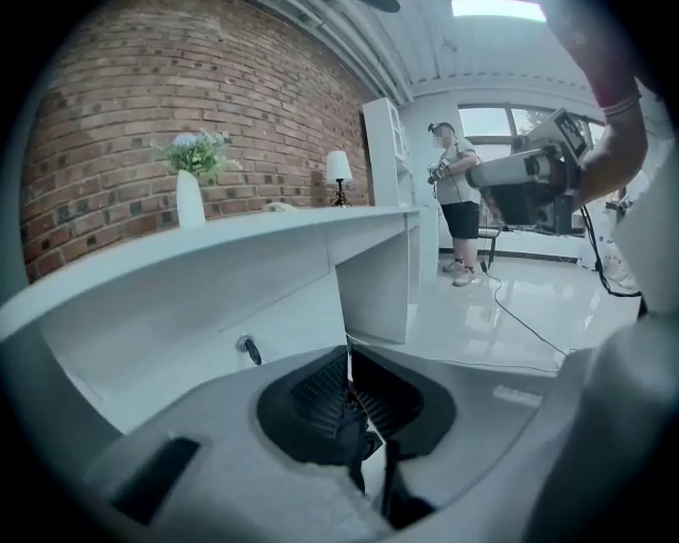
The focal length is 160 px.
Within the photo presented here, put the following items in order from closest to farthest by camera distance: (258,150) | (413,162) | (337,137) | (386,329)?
(258,150) → (386,329) → (337,137) → (413,162)

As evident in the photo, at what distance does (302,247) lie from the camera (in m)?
0.198

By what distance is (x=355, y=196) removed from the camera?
53.63 inches

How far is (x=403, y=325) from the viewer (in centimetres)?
79.6

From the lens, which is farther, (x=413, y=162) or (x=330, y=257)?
(x=413, y=162)

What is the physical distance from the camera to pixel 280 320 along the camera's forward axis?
17.8cm

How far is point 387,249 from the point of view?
0.723 metres

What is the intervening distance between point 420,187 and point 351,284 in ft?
7.156

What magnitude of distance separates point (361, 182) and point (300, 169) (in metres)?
0.774

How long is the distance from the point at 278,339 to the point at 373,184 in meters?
1.665

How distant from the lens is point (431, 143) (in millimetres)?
1850

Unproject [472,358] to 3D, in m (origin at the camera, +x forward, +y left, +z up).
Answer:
(0.616, -0.665, -0.459)

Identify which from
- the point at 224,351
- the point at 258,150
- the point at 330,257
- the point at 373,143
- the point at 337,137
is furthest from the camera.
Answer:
the point at 373,143

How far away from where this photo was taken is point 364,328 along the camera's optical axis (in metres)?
0.959

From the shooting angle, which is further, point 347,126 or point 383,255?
point 347,126

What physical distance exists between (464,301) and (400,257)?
839 millimetres

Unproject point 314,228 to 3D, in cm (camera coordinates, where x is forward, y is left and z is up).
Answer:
(21.0, 3.7, 5.5)

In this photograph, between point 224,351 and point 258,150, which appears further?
point 258,150

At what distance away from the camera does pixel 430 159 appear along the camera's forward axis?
1952 mm

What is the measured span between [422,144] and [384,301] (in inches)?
100.39

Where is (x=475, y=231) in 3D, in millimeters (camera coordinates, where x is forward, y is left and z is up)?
(1251, -1282, 362)

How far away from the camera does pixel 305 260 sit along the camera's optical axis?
0.203 m

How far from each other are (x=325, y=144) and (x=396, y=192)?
0.784 m
